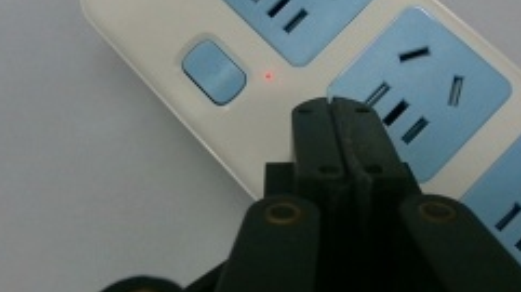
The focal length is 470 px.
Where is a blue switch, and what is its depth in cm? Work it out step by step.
Location: (217, 72)
Endpoints: (191, 48), (237, 94)
Size in pixels = sqrt((237 - 191)^2 + (94 - 48)^2) = 65 px
Actual size ≈ 1.8 cm
Distance = focal length * actual size / size in pixels = 470 * 1.8 / 65 = 13.0 cm
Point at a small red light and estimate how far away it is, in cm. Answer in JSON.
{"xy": [269, 76], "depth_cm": 12.4}
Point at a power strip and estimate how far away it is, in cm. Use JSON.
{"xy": [396, 85], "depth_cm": 11.9}
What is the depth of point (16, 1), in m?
0.172
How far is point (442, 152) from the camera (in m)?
0.114
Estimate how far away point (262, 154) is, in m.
0.121
